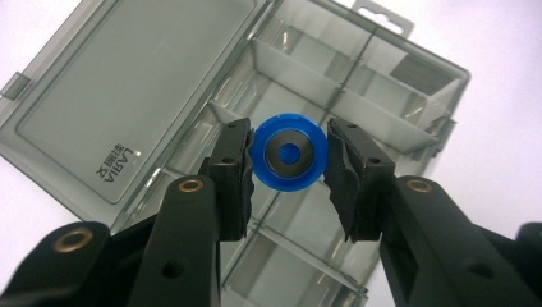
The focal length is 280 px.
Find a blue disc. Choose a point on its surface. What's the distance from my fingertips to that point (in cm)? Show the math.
Where the fingertips would meet: pixel (283, 141), depth ≈ 10.8 cm
Blue disc: pixel (288, 151), depth ≈ 9.6 cm
Ahead = object depth - fingertip depth = 9.6 - 10.8 = -1.2 cm
Right of the fingertips ≈ 0.1 cm
Down from the fingertips ≈ 0.4 cm
Distance = sqrt(ahead^2 + right^2 + down^2) = sqrt((-1.2)^2 + 0.1^2 + 0.4^2) = 1.3 cm
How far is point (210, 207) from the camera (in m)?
0.064
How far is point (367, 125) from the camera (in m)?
0.194
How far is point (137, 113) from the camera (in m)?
0.203
